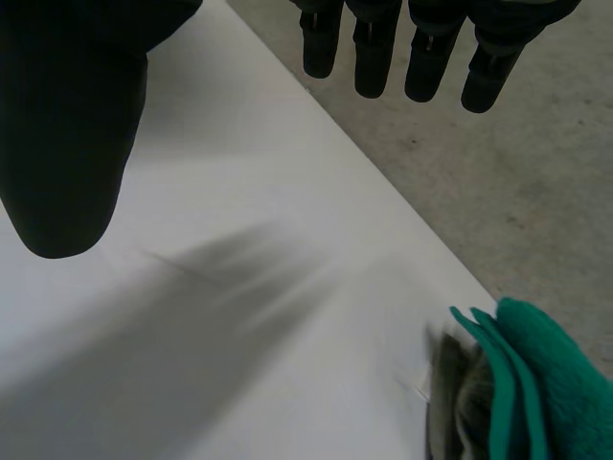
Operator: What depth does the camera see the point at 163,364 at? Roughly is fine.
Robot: 20 cm.
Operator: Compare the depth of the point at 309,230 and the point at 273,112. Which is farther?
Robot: The point at 273,112.
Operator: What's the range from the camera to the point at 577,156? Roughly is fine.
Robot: 54 cm.
